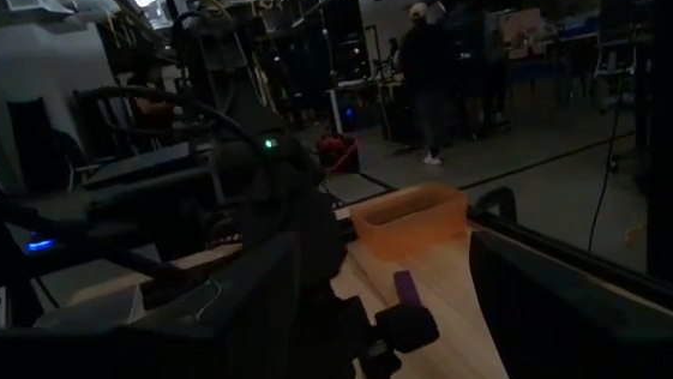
1. Determine whether the point at (320, 125) or the point at (518, 55) is closer to the camera. Tell me briefly.
Looks like the point at (518, 55).
2. Compute the norm of the vector from the point at (55, 8) to the point at (320, 150). Measure in metres. Tell me briefly.
Looks like 3.35 metres.
3. Say how far the point at (518, 55) is from the point at (383, 186). Measure in metres. Tell me briefly.
About 2.72 metres, straight-line.
4. Could you check if the point at (320, 150) is closer to the camera than 8 metres?
yes
5. depth of the point at (383, 186)
Measure in metres. Tell me briefly.
Around 3.67 metres.
